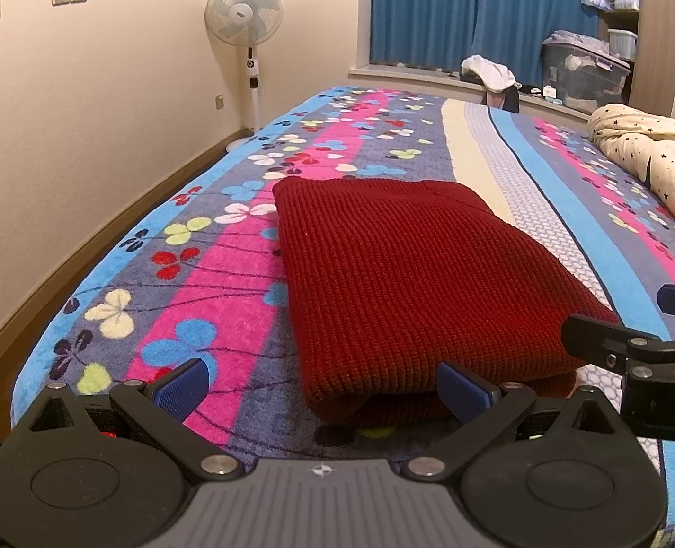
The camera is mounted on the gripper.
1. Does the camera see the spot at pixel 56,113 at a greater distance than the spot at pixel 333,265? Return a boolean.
true
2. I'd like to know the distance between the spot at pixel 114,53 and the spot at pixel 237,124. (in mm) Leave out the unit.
1137
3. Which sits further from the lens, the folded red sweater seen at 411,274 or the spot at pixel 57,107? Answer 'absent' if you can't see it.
spot at pixel 57,107
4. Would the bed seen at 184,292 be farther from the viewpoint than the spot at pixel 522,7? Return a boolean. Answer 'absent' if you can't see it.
false
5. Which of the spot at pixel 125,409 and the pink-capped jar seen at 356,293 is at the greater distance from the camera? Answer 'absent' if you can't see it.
absent
